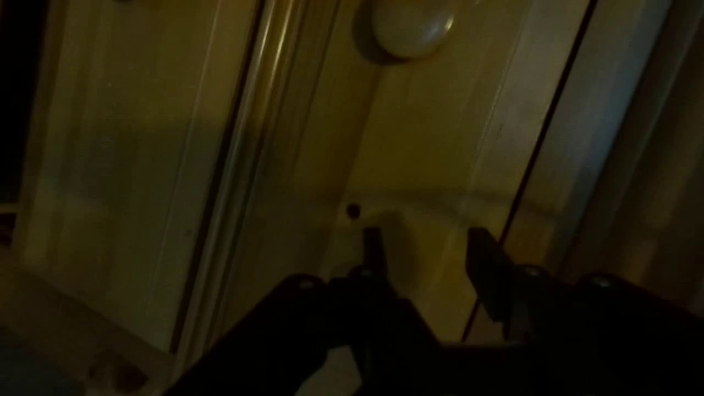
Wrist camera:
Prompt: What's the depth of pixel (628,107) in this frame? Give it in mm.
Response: 198

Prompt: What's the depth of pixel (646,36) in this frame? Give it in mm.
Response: 191

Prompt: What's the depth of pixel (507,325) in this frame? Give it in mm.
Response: 133

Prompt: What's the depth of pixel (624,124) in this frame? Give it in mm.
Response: 199

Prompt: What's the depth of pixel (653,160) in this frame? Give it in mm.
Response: 188

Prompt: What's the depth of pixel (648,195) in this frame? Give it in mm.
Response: 188

